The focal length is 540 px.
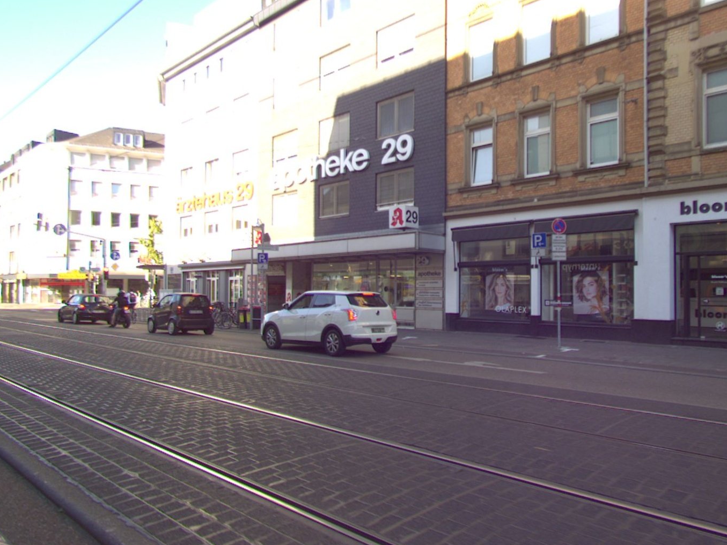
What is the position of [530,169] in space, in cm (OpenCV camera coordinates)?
(576, -343, 1795)

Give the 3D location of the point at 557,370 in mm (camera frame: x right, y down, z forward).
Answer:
(3999, 1965, 10678)

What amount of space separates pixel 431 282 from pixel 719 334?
9932mm

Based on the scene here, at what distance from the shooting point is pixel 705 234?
14.6 metres

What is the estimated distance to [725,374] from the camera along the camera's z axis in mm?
9945

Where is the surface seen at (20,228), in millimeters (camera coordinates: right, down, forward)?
(-40943, -5147, 68877)

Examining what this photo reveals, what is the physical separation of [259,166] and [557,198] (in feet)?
58.5

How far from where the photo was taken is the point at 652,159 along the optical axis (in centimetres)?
1453

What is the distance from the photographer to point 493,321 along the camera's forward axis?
18.7 metres

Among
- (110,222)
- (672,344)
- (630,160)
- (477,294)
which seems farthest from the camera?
(110,222)

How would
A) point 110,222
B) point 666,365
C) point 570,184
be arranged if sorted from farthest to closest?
point 110,222 > point 570,184 > point 666,365

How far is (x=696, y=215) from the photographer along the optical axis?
538 inches

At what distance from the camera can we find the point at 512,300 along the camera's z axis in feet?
61.0

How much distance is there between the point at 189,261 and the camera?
40543 mm

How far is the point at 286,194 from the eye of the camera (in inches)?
1100

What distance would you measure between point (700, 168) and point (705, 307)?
497 cm

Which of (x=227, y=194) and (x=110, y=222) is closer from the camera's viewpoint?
(x=227, y=194)

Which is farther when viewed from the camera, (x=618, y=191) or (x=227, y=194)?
(x=227, y=194)

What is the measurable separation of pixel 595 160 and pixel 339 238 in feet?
39.7

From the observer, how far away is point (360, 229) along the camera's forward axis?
23.6m

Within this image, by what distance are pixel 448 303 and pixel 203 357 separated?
1026 cm

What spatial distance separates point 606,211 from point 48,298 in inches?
2433
